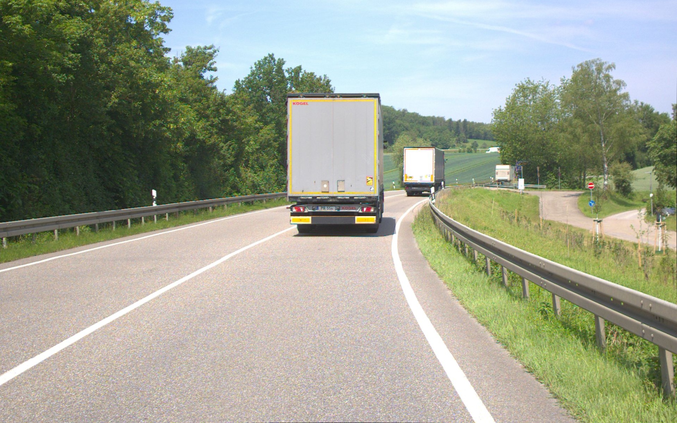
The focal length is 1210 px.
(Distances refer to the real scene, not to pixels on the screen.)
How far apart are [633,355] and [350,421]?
2.70 m

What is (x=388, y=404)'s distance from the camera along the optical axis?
838 cm

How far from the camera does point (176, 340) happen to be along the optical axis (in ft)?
38.2

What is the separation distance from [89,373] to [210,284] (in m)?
8.37

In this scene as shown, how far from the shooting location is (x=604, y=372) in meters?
8.70

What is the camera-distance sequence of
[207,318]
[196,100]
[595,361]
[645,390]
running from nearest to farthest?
[645,390], [595,361], [207,318], [196,100]

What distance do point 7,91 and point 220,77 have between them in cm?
3126

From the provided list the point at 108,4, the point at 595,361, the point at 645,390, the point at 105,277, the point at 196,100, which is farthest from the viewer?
the point at 196,100

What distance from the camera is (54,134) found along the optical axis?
39.7 m

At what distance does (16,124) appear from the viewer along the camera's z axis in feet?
116

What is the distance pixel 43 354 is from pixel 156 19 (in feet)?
124

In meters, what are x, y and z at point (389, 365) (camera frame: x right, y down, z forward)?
(0.45, 1.33, 10.22)

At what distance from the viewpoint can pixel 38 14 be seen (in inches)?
1239

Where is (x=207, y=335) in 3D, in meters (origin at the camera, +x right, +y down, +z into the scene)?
(-1.29, 1.28, 12.07)

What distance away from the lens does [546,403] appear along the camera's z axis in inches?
332

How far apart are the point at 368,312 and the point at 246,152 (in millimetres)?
60310

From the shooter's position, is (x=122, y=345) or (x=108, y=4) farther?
(x=108, y=4)

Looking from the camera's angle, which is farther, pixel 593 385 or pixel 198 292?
pixel 198 292

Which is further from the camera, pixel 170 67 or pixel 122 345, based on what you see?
pixel 170 67

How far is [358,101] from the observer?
32519mm

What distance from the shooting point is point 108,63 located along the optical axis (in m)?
40.6

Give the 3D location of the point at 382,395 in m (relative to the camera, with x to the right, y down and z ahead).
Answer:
(0.34, 1.36, 8.77)

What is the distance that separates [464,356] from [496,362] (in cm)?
37
